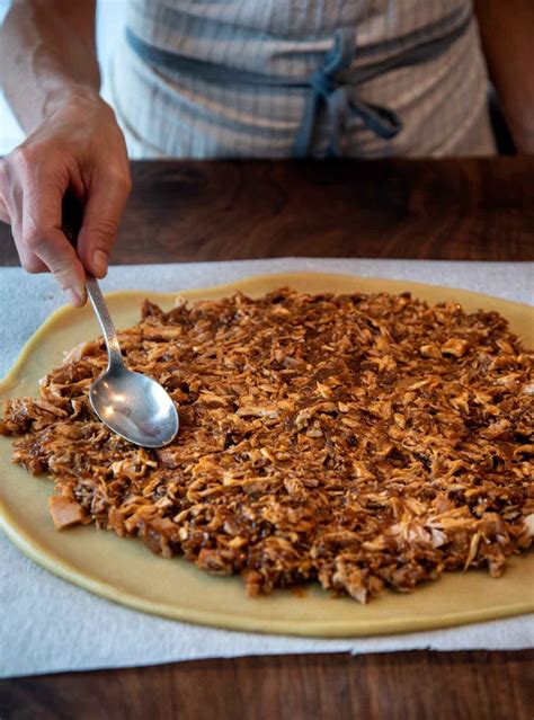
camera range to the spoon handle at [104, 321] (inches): 32
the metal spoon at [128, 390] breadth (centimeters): 4
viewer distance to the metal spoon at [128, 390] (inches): 32
